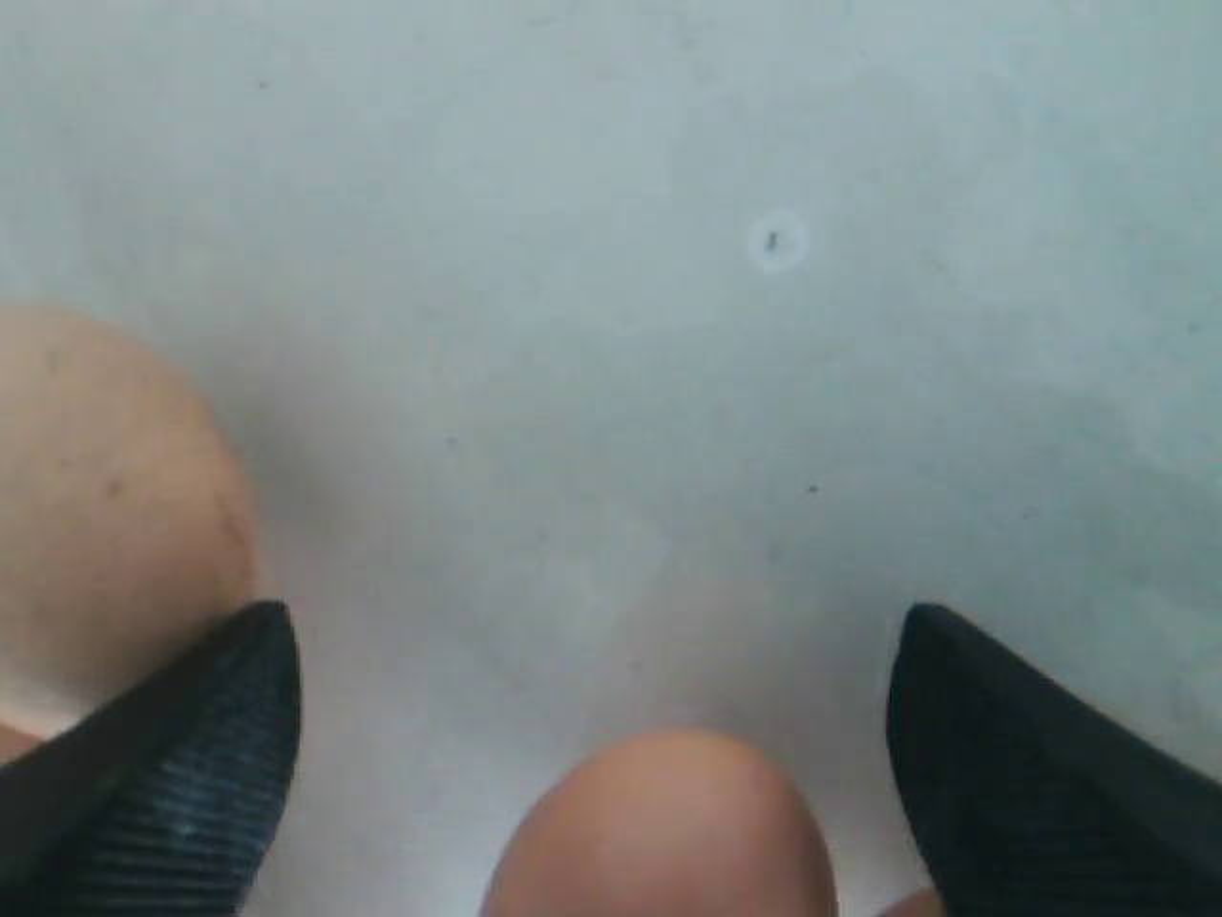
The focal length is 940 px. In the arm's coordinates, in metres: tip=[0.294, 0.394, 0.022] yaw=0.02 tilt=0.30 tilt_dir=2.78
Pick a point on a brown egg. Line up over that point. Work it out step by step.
Brown egg: at (676, 822)
Going straight down, the gripper lands at: (638, 607)
Gap right in the image ≈ 0.013 m
Gap up in the image ≈ -0.006 m
Image right, in the arm's axes = (cos(yaw), sin(yaw)) = (cos(0.02), sin(0.02)) = (1.000, 0.020)
Image up, in the arm's axes = (-sin(yaw), cos(yaw)) = (-0.020, 1.000)
Move = gap right * image right + gap up * image up = 0.013 * (1.000, 0.020) + (-0.006) * (-0.020, 1.000) = (0.013, -0.006) m
Goal = tip + move = (0.294, 0.394) + (0.013, -0.006) = (0.307, 0.388) m
Distance to move = sqrt(0.013^2 + (-0.006)^2) = 0.014 m
Lined up to begin with (within 0.02 m)? 0.014 < 0.02, so yes
